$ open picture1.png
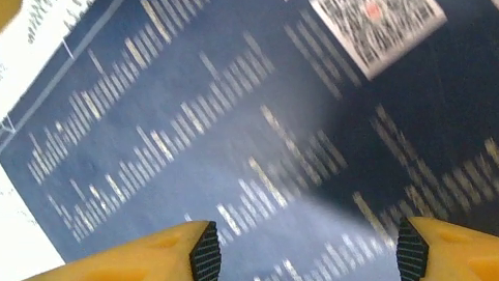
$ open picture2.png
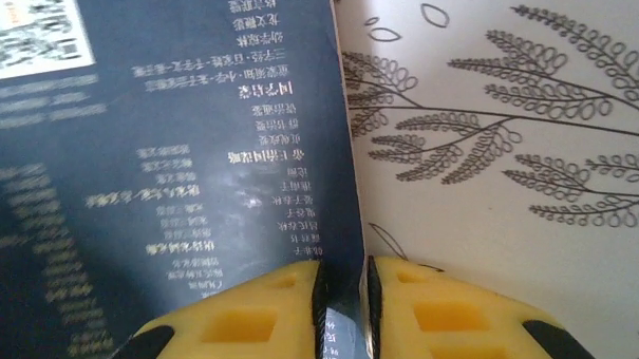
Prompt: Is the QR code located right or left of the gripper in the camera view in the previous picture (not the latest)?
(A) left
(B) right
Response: B

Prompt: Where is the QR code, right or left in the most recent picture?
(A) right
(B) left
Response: B

